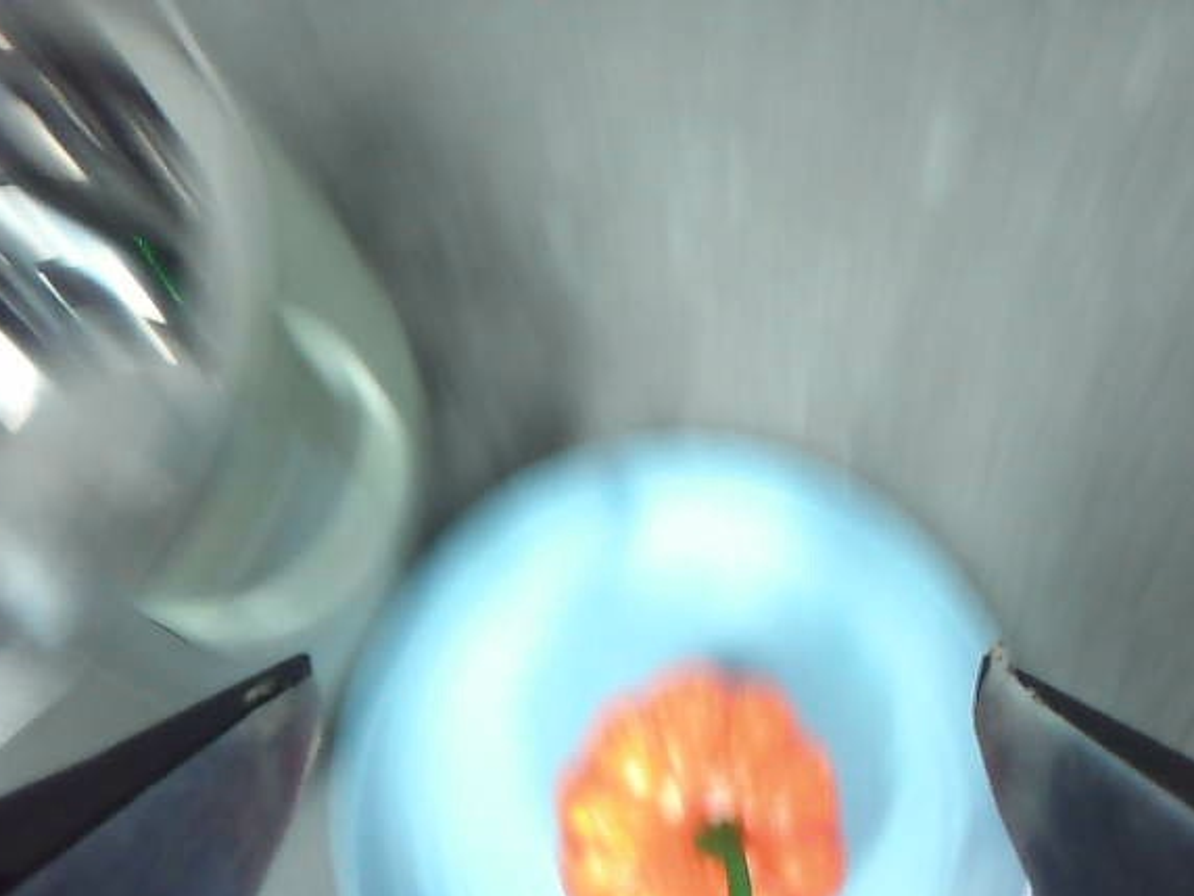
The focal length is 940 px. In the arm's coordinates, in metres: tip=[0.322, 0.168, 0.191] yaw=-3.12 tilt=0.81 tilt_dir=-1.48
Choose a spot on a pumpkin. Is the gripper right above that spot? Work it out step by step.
Pumpkin: at (698, 794)
Going straight down, the gripper lands at: (678, 791)
Gap right in the picture ≈ 0.005 m
Gap up in the picture ≈ -0.001 m
Picture right, in the arm's axes = (cos(yaw), sin(yaw)) = (cos(-3.12), sin(-3.12)) = (-1.000, -0.022)
Picture up, in the arm's axes = (-sin(yaw), cos(yaw)) = (0.022, -1.000)
Move = gap right × picture right + gap up × picture up = 0.005 × (-1.000, -0.022) + (-0.001) × (0.022, -1.000) = (-0.005, 0.001) m
Target = tip + move = (0.322, 0.168) + (-0.005, 0.001) = (0.317, 0.169) m
Distance to move = √((-0.005)² + 0.001²) = 0.005 m
Lined up (within 0.02 m)? 0.005 < 0.02, so yes
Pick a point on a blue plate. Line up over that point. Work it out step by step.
Blue plate: at (627, 558)
Going straight down, the gripper lands at: (678, 791)
Gap right in the picture ≈ -0.018 m
Gap up in the picture ≈ 0.080 m
Picture right, in the arm's axes = (cos(yaw), sin(yaw)) = (cos(-3.12), sin(-3.12)) = (-1.000, -0.022)
Picture up, in the arm's axes = (-sin(yaw), cos(yaw)) = (0.022, -1.000)
Move = gap right × picture right + gap up × picture up = -0.018 × (-1.000, -0.022) + 0.080 × (0.022, -1.000) = (0.020, -0.080) m
Target = tip + move = (0.322, 0.168) + (0.020, -0.080) = (0.342, 0.088) m
Distance to move = √(0.020² + (-0.080)²) = 0.082 m
Lined up before moving (within 0.02 m)? 0.082 ≥ 0.02, so no
